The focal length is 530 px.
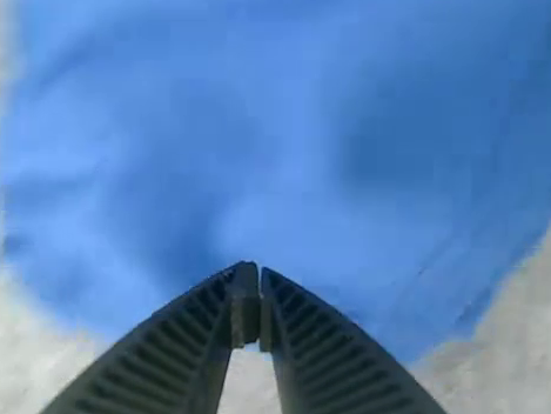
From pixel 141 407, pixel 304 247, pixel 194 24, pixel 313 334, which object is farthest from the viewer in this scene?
pixel 304 247

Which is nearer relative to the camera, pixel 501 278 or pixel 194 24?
pixel 194 24

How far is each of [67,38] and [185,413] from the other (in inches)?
4.96

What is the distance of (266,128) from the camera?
174 millimetres

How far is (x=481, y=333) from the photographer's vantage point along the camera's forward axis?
0.657 ft

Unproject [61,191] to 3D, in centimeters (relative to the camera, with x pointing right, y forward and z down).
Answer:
(-7.3, 18.4, -0.5)

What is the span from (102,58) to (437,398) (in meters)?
0.177

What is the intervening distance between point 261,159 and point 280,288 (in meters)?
0.063

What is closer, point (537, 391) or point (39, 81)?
point (39, 81)

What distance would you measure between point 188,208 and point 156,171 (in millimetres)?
17

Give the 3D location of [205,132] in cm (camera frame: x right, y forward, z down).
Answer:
(-2.3, 17.5, -2.5)

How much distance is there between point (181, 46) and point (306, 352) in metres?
0.106

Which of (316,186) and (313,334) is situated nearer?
(313,334)

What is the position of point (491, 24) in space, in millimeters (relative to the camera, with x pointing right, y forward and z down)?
(66, 160, -56)

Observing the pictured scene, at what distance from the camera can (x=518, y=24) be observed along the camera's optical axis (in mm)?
160

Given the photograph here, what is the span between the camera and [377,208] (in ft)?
0.600

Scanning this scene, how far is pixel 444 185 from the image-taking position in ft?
0.587

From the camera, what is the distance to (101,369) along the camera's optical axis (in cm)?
9.4

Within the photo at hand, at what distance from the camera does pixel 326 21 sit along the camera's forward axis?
16.1 centimetres

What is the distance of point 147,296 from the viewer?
7.83 inches

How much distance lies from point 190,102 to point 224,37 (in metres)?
0.024

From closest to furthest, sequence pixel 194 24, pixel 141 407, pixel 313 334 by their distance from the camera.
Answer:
pixel 141 407, pixel 313 334, pixel 194 24

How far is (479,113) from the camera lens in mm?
170
